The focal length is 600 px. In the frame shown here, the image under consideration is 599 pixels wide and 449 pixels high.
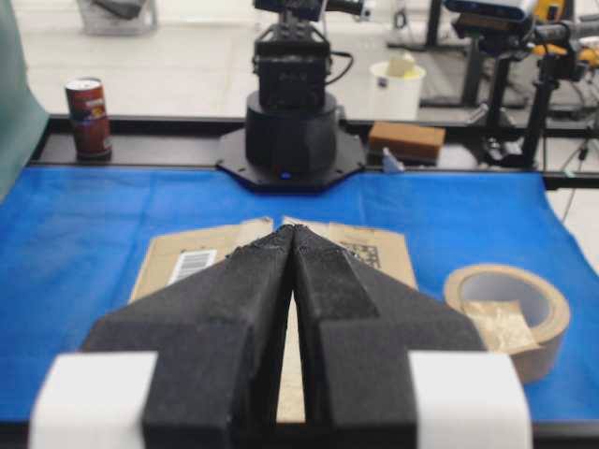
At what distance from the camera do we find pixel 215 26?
441.5cm

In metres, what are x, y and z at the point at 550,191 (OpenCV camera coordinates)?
(0.357, -0.040, 0.822)

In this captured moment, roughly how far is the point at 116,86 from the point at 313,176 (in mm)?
2764

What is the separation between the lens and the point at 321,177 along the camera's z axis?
77.2 cm

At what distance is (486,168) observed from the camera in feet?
2.759

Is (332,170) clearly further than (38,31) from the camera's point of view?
No

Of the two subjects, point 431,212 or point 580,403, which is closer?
point 580,403

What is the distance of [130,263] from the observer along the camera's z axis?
2.082ft

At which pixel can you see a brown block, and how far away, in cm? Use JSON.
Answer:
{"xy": [405, 141], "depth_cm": 86.2}

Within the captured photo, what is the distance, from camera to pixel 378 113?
2.953 metres

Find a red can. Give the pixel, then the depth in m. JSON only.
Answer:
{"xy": [88, 118], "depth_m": 0.843}

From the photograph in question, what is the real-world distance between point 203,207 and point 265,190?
8.3 cm

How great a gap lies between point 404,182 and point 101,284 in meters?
0.410

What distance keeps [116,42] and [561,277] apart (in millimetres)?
3910

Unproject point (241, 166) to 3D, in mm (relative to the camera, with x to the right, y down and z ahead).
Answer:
(-66, -72, 796)

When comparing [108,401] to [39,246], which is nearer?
[108,401]

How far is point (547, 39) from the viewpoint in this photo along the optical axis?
73.9 centimetres

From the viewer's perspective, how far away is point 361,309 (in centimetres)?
6.9

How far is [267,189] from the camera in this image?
764 mm
